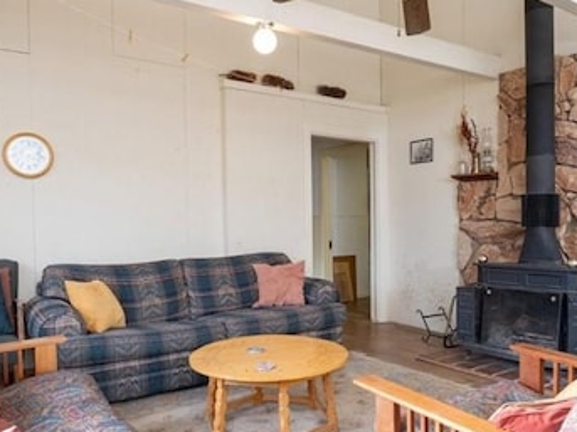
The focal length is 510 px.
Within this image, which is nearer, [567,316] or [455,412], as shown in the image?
[455,412]

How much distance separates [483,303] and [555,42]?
2150 millimetres

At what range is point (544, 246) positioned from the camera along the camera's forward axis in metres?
3.77

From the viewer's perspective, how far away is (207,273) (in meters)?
4.17

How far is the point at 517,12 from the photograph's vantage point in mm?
4422

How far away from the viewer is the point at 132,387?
3198mm

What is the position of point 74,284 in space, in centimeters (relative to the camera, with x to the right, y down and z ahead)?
(-144, 47, 348)

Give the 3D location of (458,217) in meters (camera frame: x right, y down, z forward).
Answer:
(1.61, 0.02, 4.84)

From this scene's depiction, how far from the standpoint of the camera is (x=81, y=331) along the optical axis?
3179 millimetres

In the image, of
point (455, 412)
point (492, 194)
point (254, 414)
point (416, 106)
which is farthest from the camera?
point (416, 106)

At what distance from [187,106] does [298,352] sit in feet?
8.79

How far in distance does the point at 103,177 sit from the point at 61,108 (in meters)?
0.59

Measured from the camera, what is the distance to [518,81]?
14.2 ft

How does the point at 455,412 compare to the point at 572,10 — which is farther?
the point at 572,10

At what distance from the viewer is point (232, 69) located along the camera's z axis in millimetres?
4839

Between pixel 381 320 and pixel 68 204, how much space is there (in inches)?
130

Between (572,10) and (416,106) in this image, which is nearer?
(572,10)

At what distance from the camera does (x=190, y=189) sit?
4.59 m

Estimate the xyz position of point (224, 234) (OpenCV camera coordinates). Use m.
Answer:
(-0.58, 0.18, 4.73)

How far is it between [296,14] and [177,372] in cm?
241

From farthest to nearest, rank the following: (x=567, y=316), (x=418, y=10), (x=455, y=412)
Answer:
(x=567, y=316) > (x=418, y=10) > (x=455, y=412)

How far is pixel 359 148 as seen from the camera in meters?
6.80

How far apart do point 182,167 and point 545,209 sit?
9.69 ft
